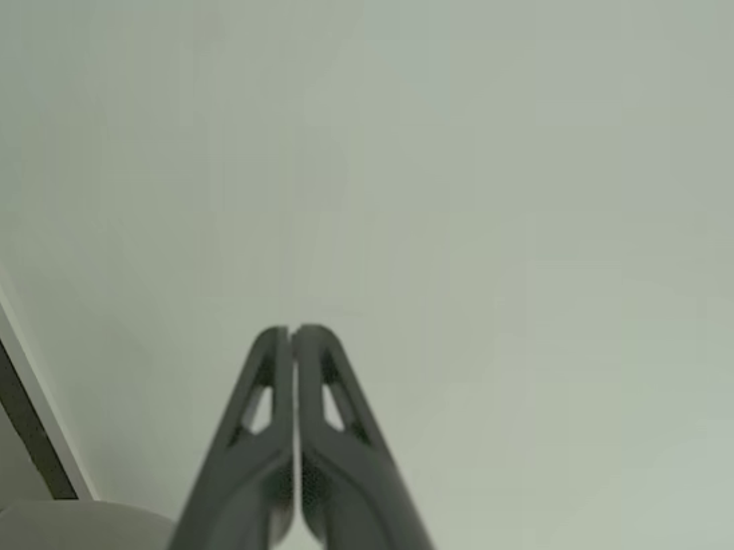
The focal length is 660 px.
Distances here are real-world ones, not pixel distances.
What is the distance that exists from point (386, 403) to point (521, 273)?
24.0 centimetres

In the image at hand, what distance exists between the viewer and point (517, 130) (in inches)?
25.59

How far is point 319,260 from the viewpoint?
0.722m

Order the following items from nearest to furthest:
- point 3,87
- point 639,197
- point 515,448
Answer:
point 3,87 < point 639,197 < point 515,448

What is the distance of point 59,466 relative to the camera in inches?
34.96

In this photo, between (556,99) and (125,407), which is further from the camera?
(125,407)

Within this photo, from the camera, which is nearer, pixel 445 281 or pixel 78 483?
pixel 445 281

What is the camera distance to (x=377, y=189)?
2.220 feet

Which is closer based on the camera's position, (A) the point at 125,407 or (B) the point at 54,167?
(B) the point at 54,167

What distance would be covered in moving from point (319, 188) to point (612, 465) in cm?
56.9

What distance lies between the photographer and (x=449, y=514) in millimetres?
977

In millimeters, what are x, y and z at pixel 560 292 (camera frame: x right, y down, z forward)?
(211, 20, 757)

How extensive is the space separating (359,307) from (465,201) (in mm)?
171

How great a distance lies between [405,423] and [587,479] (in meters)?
0.275

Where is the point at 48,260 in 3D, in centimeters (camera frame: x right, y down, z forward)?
(-36.2, -1.8, 70.6)

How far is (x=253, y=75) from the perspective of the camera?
0.604 m

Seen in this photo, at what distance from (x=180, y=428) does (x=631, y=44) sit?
68.4 cm

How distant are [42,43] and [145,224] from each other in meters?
0.204

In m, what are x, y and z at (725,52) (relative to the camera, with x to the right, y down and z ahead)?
(0.312, -0.195, 0.616)

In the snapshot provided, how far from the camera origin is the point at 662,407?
33.85 inches

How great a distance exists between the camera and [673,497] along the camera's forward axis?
3.151 feet

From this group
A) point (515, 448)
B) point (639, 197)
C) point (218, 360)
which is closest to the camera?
point (639, 197)

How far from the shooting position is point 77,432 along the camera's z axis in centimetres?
86.4
